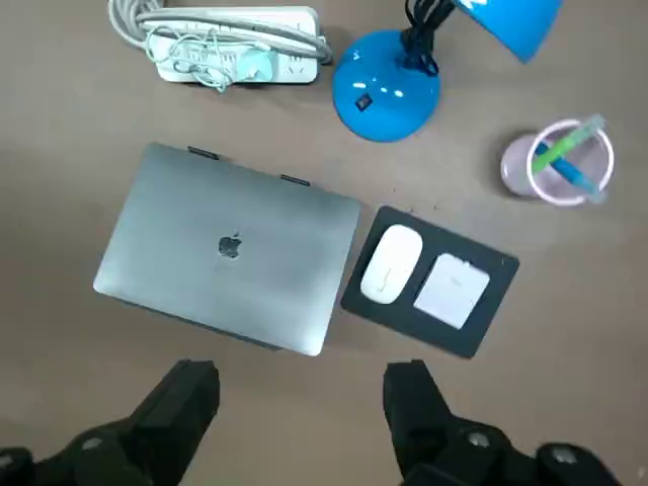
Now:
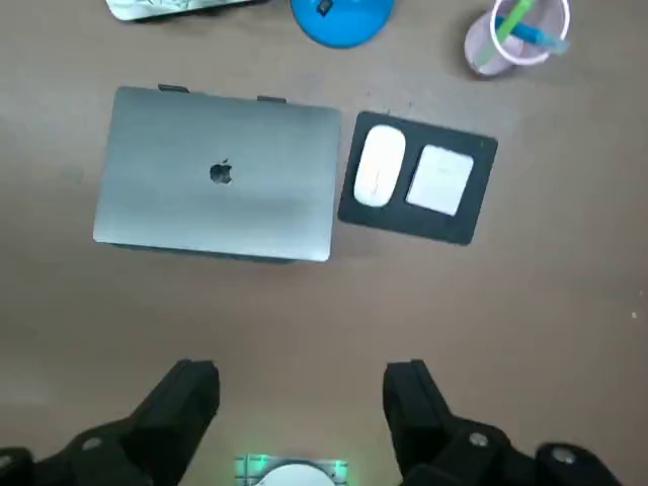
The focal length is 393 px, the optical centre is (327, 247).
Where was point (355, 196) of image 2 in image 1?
[362, 289]
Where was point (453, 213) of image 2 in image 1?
[459, 325]
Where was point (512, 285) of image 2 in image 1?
[511, 410]
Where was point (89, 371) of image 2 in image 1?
[71, 400]
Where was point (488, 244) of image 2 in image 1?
[492, 363]
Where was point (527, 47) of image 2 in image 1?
[563, 183]
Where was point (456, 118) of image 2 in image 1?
[480, 231]
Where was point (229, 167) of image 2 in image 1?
[238, 242]
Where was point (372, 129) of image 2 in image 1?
[390, 226]
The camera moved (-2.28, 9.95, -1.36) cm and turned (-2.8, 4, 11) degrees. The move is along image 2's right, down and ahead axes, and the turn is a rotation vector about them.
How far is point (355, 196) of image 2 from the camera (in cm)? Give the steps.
Match in image 1: (362, 289)
Lens distortion: small
Without the rotation = (362, 289) rotated by (2.8, -4, -11) degrees = (340, 265)
Parallax in y = 265 - 196 = 69 px
Pixels from centre = 265 - 247 = 18 px
Depth = (focal length · move down - pixels from centre · move ahead) / parallax = (393 · 9.95 - 18 · (-1.36)) / 69 = (3910.35 - (-24.48)) / 69 = 3934.83 / 69 = 57.0 cm
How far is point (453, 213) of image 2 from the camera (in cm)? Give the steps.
Match in image 1: (459, 325)
Lens distortion: small
Without the rotation = (459, 325) rotated by (2.8, -4, -11) degrees = (439, 281)
Parallax in y = 281 - 213 = 68 px
Pixels from centre = 281 - 247 = 34 px
Depth = (focal length · move down - pixels from centre · move ahead) / parallax = (393 · 9.95 - 34 · (-1.36)) / 68 = (3910.35 - (-46.24)) / 68 = 3956.59 / 68 = 58.2 cm
